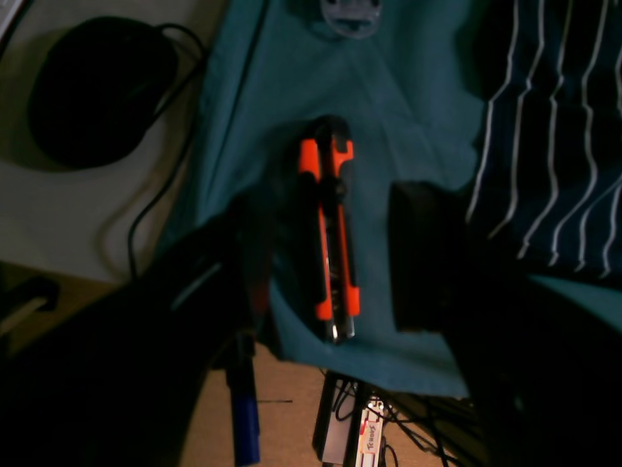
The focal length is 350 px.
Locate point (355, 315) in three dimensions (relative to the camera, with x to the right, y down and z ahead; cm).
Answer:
(3.2, 5.8, 24.8)

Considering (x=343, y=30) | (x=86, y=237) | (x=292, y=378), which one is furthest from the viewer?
(x=292, y=378)

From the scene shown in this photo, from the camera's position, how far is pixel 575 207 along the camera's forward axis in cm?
27.1

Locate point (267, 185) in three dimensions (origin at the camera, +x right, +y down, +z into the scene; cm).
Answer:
(-3.0, -3.4, 25.3)

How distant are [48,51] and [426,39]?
28.0 cm

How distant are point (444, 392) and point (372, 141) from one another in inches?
7.83

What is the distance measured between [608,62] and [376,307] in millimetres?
296

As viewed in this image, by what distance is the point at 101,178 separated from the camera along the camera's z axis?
0.800 ft

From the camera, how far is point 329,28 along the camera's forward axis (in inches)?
11.26

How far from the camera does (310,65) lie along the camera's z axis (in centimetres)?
27.7

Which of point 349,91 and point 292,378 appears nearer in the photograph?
point 349,91

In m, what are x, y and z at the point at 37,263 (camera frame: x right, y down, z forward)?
(-0.168, 0.019, 0.231)

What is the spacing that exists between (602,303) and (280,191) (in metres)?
0.283

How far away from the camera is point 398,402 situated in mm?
673

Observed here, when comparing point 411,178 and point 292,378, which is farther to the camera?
point 292,378

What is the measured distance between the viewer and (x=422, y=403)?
57.4 centimetres

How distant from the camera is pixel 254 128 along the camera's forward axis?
0.260 meters

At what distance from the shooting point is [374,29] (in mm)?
289

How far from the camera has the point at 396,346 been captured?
0.250 meters

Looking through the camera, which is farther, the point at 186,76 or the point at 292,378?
the point at 292,378

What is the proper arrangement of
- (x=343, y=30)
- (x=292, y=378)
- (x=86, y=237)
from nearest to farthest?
(x=86, y=237) → (x=343, y=30) → (x=292, y=378)

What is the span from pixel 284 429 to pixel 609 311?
82.0 cm

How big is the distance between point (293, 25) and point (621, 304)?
1.177 ft
